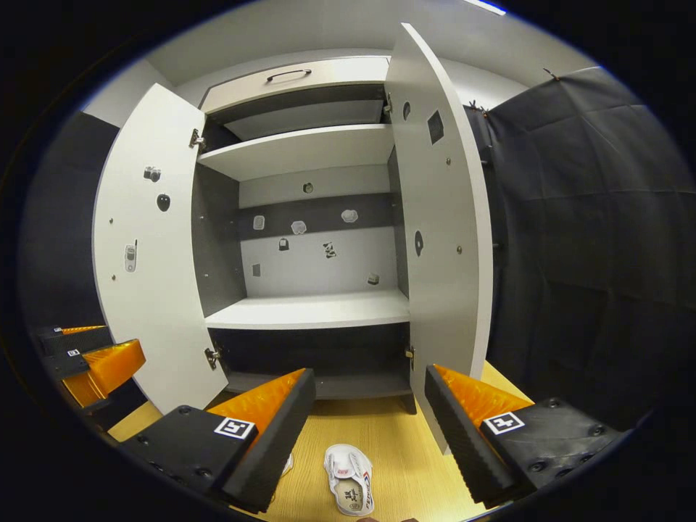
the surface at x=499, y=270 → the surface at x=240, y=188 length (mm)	1186
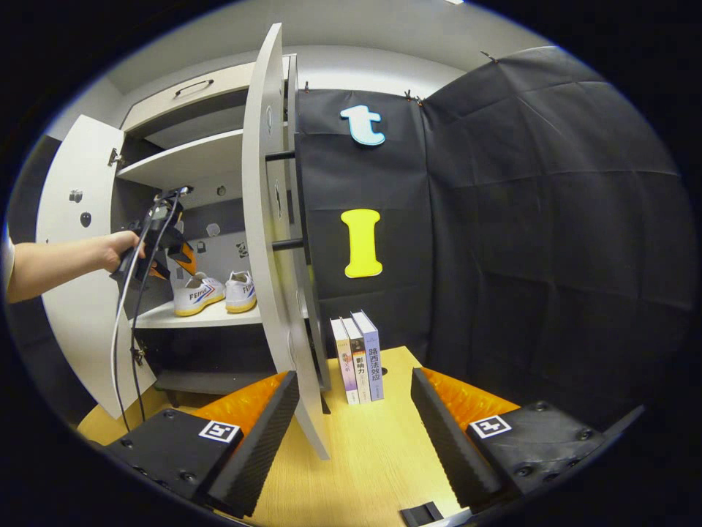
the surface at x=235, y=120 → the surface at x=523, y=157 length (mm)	940
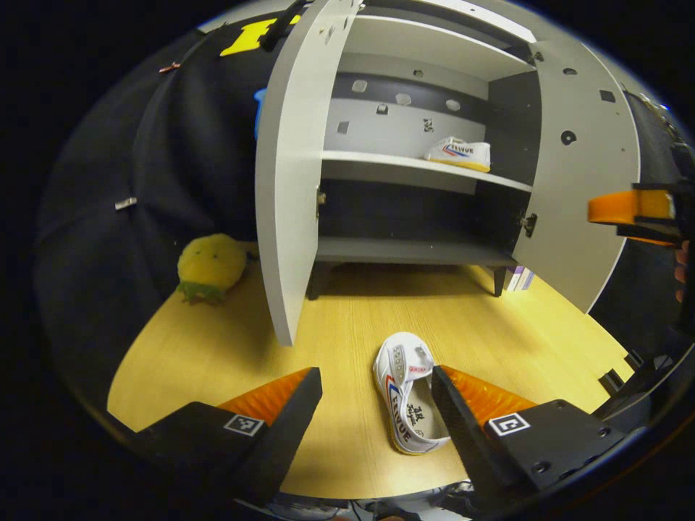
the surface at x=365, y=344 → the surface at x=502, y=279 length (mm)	393
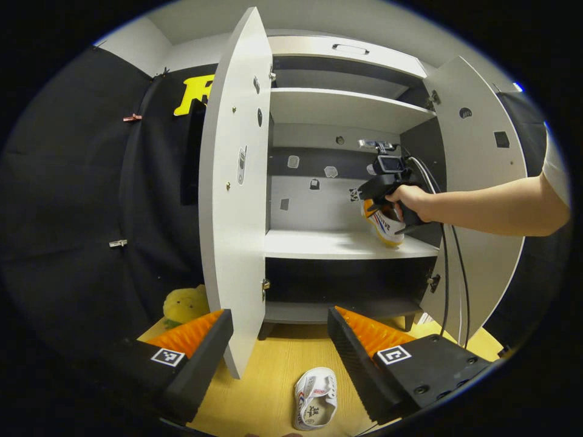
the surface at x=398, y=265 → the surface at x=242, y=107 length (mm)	727
